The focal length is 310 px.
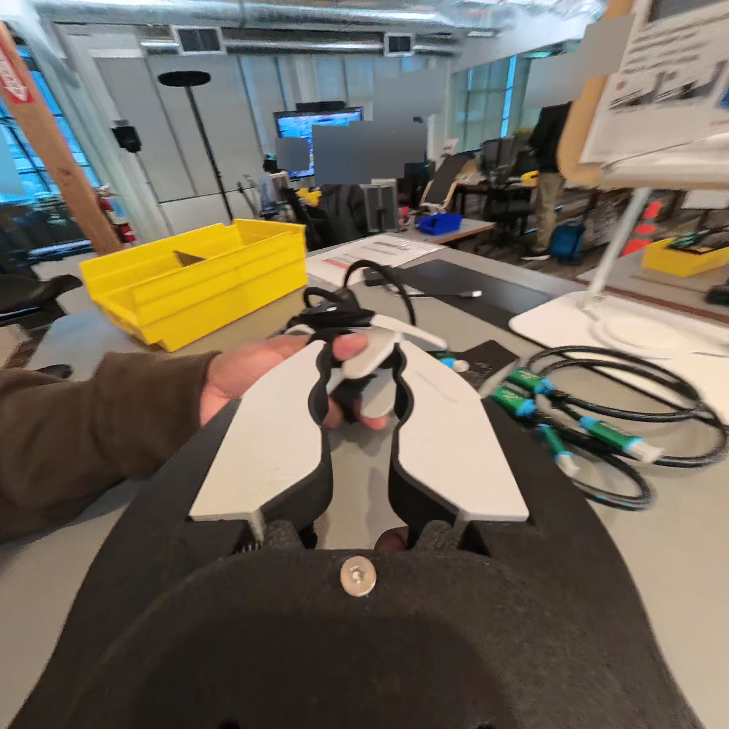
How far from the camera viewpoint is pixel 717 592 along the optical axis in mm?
161

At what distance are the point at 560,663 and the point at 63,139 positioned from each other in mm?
3258

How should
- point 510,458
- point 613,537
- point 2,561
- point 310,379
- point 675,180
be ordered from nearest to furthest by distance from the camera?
1. point 510,458
2. point 310,379
3. point 613,537
4. point 2,561
5. point 675,180

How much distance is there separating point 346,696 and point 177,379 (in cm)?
22.0

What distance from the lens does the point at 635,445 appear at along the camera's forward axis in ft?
0.65

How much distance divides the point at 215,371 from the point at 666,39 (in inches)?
19.46

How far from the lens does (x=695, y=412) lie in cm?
24.4

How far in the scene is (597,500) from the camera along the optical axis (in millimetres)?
190

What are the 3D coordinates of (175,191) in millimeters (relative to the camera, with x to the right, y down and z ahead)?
(-3029, -2767, 4905)

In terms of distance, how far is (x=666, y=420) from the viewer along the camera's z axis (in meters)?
0.24

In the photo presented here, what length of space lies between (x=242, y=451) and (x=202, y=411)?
15.8 cm

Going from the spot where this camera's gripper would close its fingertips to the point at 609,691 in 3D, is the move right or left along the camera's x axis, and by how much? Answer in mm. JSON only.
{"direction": "right", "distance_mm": 32}

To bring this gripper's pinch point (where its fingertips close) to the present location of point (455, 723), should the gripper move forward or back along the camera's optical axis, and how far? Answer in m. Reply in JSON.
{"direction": "back", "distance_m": 0.108}

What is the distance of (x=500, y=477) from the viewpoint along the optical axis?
7.0cm

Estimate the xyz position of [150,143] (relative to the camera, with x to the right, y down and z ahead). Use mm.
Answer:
(-3147, -3254, 4507)

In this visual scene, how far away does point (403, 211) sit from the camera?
9.529 ft

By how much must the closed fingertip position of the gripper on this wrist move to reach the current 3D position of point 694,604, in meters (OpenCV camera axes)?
(0.171, 0.132, 0.013)

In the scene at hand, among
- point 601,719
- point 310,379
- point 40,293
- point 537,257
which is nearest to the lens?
point 601,719

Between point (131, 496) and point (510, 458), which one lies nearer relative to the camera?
point (510, 458)

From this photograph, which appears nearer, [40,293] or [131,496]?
[131,496]

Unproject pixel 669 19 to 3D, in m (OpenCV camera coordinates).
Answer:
(0.277, -0.314, 0.278)

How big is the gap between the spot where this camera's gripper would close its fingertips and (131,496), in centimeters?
23.8

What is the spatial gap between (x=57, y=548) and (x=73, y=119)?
19.494 feet

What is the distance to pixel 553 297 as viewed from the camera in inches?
17.45

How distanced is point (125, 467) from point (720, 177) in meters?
0.54

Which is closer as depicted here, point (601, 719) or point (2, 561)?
point (601, 719)

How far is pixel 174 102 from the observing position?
4448mm
